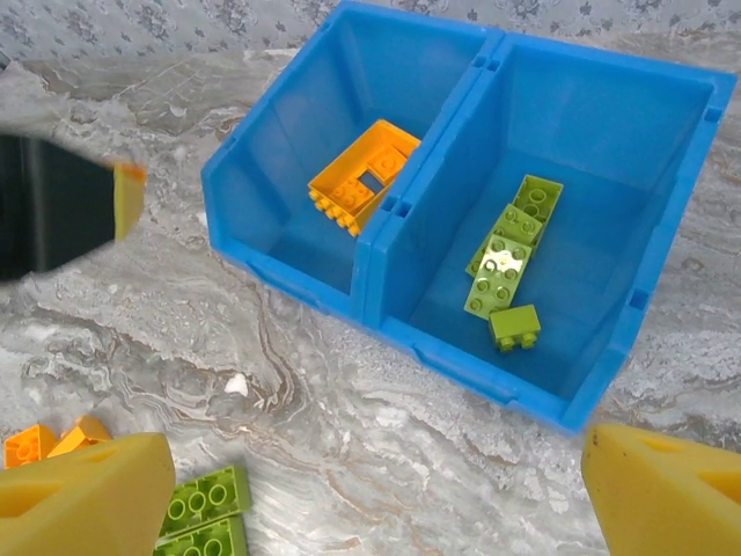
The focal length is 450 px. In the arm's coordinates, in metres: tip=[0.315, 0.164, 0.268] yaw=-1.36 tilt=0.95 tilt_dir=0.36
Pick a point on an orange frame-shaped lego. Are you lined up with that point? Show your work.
Orange frame-shaped lego: pixel (361, 174)
Spot straight below the gripper: (451, 499)
Gap right in the image ≈ -0.058 m
Gap up in the image ≈ 0.285 m
Image right, in the arm's axes = (cos(yaw), sin(yaw)) = (cos(-1.36), sin(-1.36)) = (0.209, -0.978)
Image up, in the arm's axes = (-sin(yaw), cos(yaw)) = (0.978, 0.209)
Move = gap right · image right + gap up · image up = -0.058 · (0.209, -0.978) + 0.285 · (0.978, 0.209) = (0.267, 0.116) m
Target = tip + move = (0.315, 0.164) + (0.267, 0.116) = (0.582, 0.280) m
Distance to move = √(0.267² + 0.116²) = 0.291 m
Lined up (within 0.02 m)? 0.291 ≥ 0.02, so no
